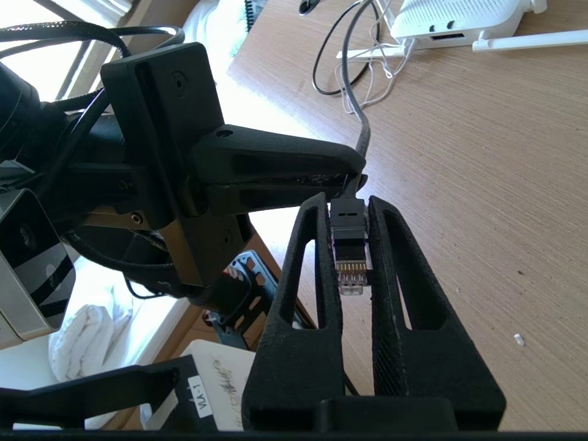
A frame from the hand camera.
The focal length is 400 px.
How much distance separates the camera from the point at x=545, y=43? Approximately 16.6 inches.
how far is it the point at x=572, y=173 to the point at x=354, y=42 Approximately 18.9 inches.
Looking at this photo, what's the depth of the point at x=354, y=42? Approximately 28.6 inches.
